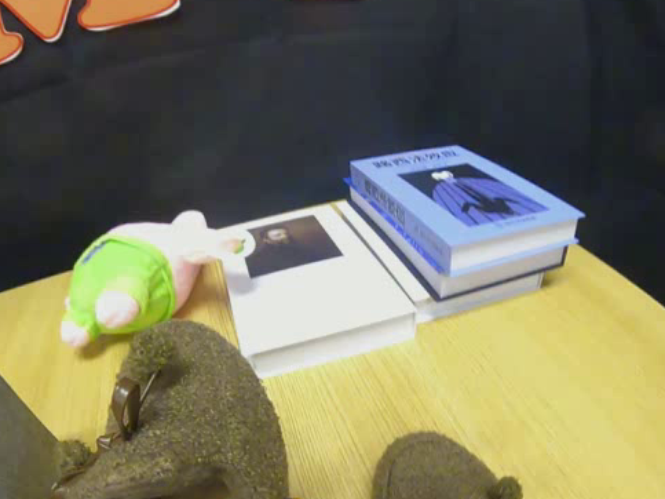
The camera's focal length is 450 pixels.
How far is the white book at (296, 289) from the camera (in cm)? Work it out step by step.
True span ~ 16.6 cm
Edges: (230, 306), (383, 268)
Span in pixels = sqrt((383 - 230)**2 + (306 - 268)**2) = 158 px
Depth = focal length * true span / span in pixels = 450 * 16.6 / 158 = 47.3 cm
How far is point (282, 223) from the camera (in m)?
0.59
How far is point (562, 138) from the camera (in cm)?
69.9
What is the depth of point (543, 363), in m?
0.36
